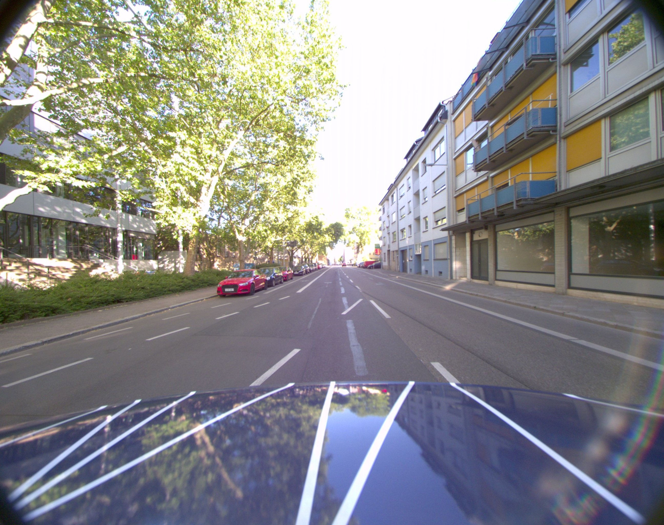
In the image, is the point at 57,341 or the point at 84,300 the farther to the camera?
the point at 84,300

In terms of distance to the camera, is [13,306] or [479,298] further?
[479,298]

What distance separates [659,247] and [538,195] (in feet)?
45.0

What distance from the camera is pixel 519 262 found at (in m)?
12.8

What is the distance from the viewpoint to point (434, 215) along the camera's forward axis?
20.6 m

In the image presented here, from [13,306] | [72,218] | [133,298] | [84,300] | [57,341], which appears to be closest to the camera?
[57,341]

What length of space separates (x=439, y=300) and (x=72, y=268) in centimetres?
2143

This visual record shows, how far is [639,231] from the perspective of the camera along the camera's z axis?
12.7 metres

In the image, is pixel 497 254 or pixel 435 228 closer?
pixel 497 254

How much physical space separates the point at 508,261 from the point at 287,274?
55.7 feet

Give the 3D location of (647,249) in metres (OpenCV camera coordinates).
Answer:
(17.07, -0.86, 12.68)

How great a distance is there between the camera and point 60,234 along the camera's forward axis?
1908 cm

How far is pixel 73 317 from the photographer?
7.65 m

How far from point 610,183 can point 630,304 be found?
3670 mm

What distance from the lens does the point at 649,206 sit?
6.49 m

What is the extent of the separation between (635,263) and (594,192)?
1059 centimetres

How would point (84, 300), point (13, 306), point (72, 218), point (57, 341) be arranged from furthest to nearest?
point (72, 218) > point (84, 300) > point (13, 306) > point (57, 341)

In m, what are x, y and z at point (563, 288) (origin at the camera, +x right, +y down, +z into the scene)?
(8.82, 0.90, 8.94)

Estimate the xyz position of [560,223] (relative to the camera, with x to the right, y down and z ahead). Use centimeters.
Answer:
(875, -159, 900)

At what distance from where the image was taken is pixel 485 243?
13.7 metres

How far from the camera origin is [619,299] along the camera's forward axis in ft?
23.7

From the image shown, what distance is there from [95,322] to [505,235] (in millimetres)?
18120

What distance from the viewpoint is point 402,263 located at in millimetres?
32043
